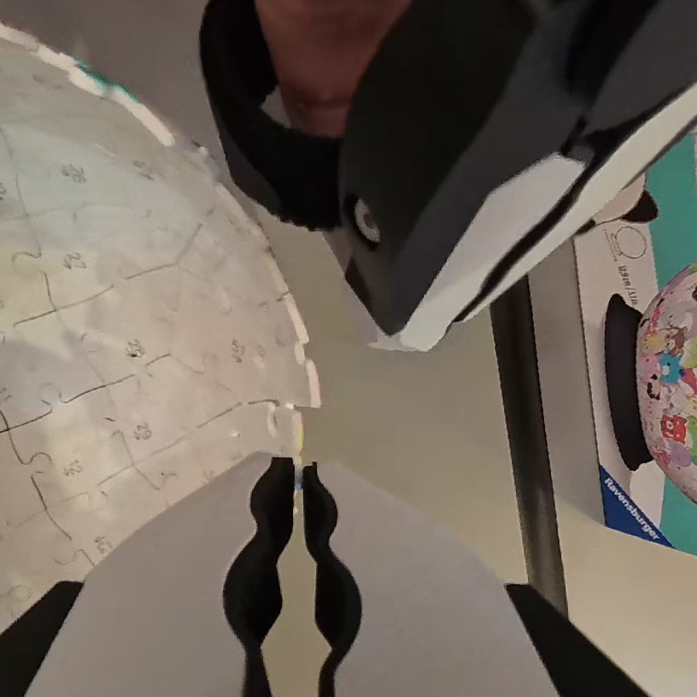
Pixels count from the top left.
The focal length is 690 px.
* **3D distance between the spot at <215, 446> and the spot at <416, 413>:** 138 mm.
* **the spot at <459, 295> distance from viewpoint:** 137 mm.
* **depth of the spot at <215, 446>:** 152 mm.
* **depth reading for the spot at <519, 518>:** 316 mm.
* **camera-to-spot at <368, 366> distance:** 263 mm.
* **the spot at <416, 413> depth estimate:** 277 mm.
